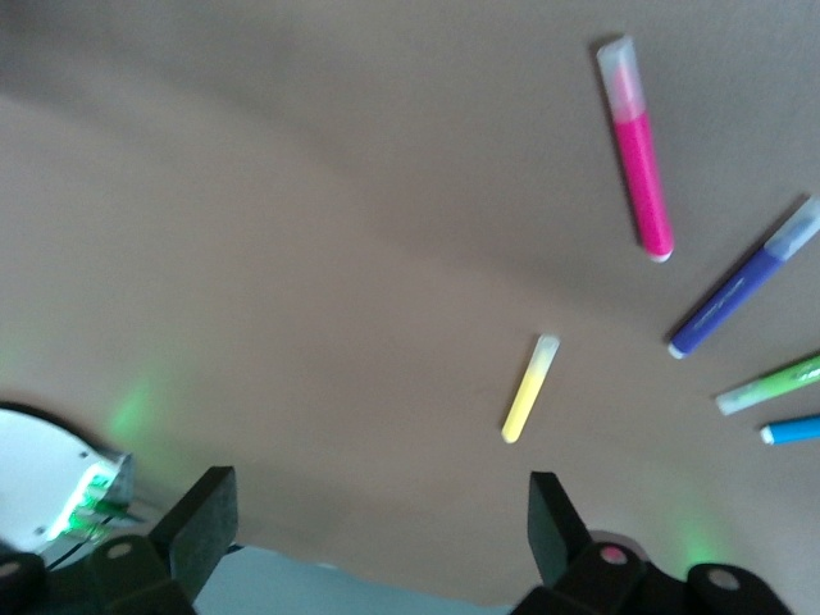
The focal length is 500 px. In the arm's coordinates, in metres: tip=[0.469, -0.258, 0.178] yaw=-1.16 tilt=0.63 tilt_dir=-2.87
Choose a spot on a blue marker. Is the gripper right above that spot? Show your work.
Blue marker: at (798, 229)
Going straight down, the gripper lands at: (425, 215)
Offset right in the image ~ 0.217 m
Offset up in the image ~ 0.003 m
Image right, in the arm's axes = (cos(yaw), sin(yaw)) = (cos(-1.16), sin(-1.16)) = (0.399, -0.917)
Image up, in the arm's axes = (-sin(yaw), cos(yaw)) = (0.917, 0.399)
Move = offset right * image right + offset up * image up = 0.217 * (0.399, -0.917) + 0.003 * (0.917, 0.399) = (0.089, -0.198) m
Target = tip + move = (0.469, -0.258) + (0.089, -0.198) = (0.558, -0.456) m
Length of the move = sqrt(0.089**2 + (-0.198)**2) = 0.217 m
Lined up (within 0.02 m)? 0.217 >= 0.02, so no
